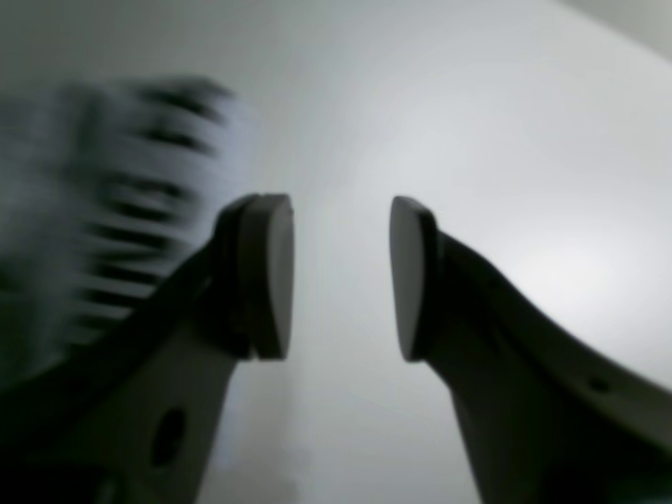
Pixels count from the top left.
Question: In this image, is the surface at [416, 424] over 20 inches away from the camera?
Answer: no

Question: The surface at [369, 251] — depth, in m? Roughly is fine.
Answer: 0.26 meters.

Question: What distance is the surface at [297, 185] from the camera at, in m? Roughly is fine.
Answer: About 0.26 meters.

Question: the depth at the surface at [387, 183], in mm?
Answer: Maybe 278 millimeters.

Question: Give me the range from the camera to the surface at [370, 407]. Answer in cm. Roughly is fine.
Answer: The surface at [370, 407] sits about 24 centimeters away.

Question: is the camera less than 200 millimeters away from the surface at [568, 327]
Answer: no

